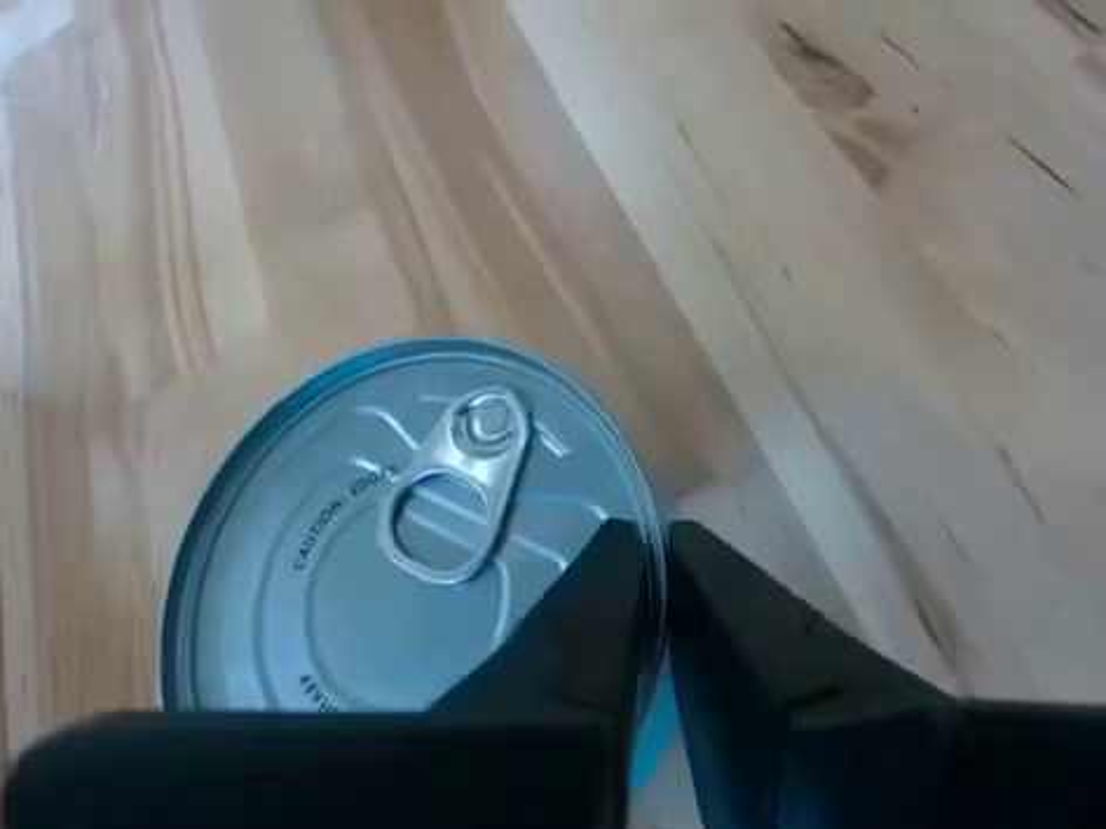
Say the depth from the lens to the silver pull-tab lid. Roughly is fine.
about 12 centimetres
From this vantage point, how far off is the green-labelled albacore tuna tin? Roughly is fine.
about 12 centimetres
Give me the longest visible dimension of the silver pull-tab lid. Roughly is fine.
about 3 centimetres
